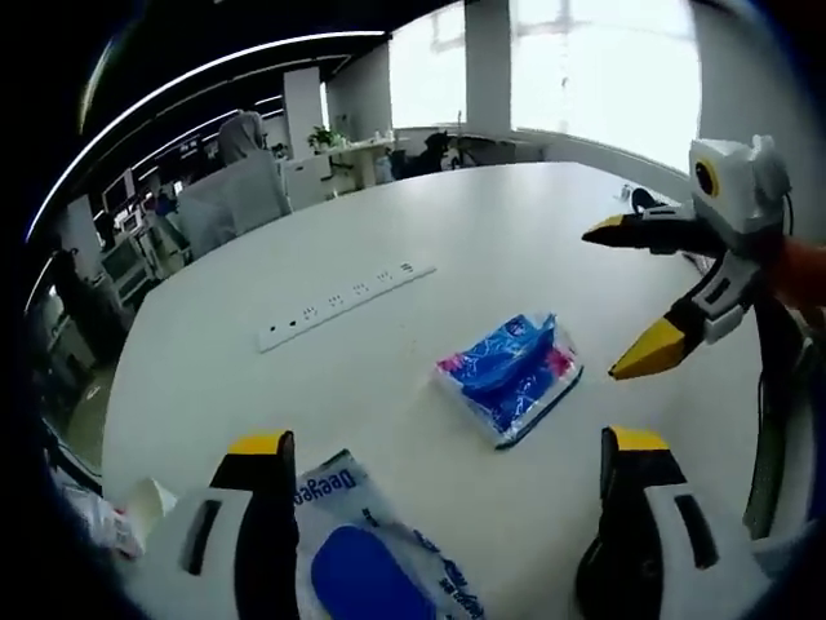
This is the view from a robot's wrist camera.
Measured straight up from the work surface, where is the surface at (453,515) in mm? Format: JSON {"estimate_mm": 0}
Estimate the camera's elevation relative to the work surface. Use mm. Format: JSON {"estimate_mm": 229}
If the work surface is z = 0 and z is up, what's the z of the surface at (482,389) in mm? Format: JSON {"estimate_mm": 33}
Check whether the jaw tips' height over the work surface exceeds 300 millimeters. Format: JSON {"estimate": false}
